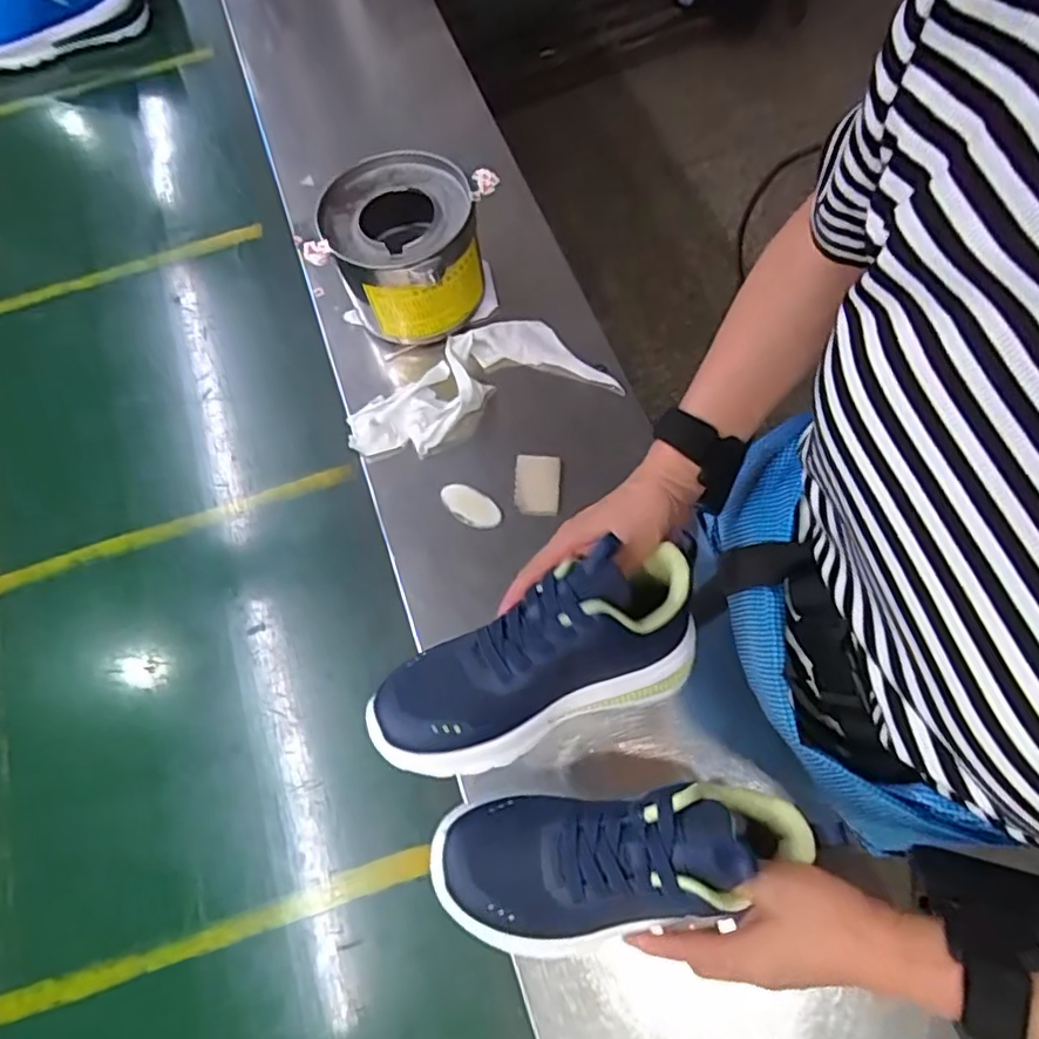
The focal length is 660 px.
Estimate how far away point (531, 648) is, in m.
0.351
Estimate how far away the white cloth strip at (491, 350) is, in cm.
64.5
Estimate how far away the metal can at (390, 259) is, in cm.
64.5
